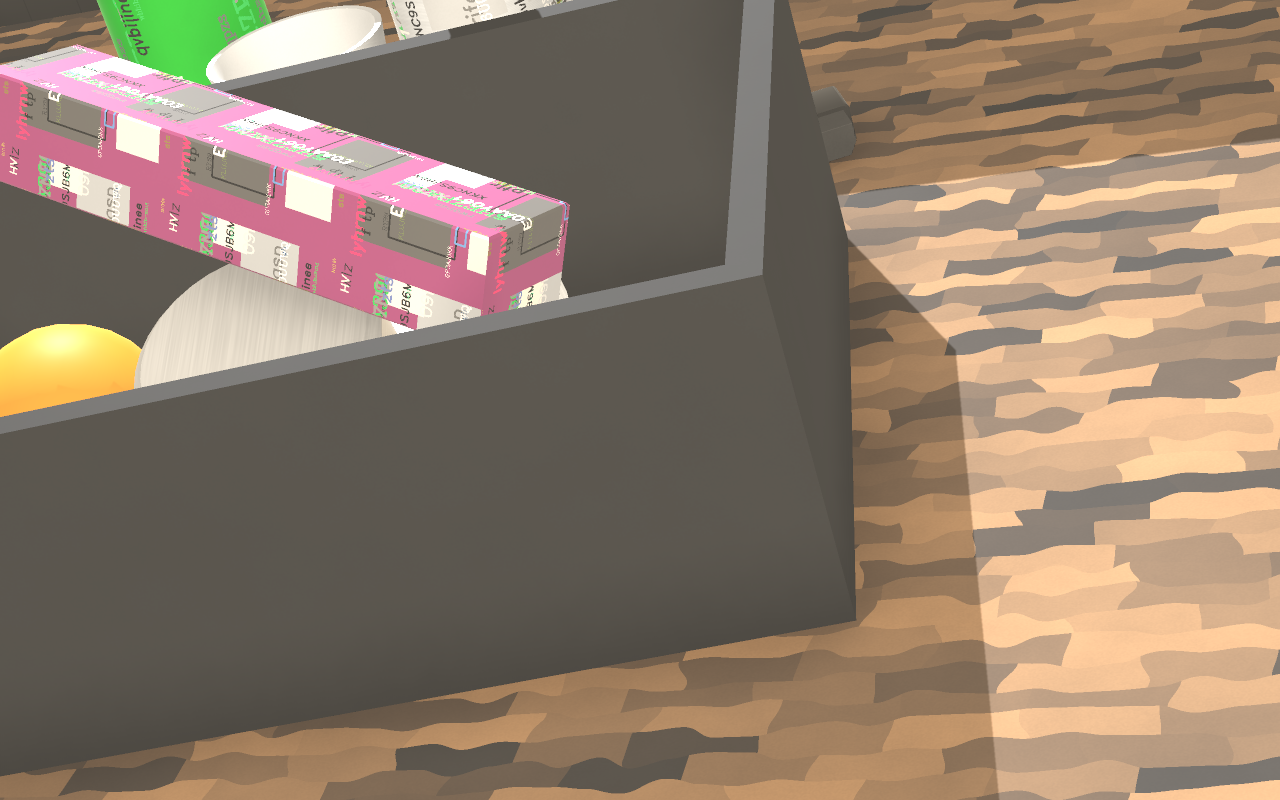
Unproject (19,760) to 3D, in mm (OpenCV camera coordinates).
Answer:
(-198, 115, 805)

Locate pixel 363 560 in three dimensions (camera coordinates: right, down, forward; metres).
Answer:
(-0.083, 0.048, 0.758)

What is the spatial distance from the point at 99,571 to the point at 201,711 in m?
0.058

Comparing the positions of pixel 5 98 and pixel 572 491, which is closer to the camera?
pixel 572 491

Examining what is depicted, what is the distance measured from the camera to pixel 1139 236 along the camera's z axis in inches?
36.26

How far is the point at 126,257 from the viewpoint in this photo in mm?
994

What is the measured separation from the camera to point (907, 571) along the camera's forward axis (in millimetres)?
774

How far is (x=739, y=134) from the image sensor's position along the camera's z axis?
0.791m

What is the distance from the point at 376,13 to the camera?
1107 millimetres

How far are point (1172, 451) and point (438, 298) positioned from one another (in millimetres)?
235

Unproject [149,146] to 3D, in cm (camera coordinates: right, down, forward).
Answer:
(-15.8, -8.2, 81.0)

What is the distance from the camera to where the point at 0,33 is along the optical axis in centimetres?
152.9

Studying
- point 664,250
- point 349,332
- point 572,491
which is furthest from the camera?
point 664,250

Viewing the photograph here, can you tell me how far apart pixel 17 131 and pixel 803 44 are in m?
0.442

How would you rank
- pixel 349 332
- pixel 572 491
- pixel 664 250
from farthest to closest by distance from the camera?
pixel 664 250, pixel 349 332, pixel 572 491

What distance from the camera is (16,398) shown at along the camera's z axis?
0.889 meters

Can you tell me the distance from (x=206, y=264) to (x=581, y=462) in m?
0.308

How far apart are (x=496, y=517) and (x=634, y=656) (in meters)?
0.064

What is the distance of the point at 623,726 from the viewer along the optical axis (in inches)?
29.25

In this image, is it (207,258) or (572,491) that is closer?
(572,491)

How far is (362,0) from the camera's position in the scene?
1.399m

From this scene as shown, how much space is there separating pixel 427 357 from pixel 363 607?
3.58 inches
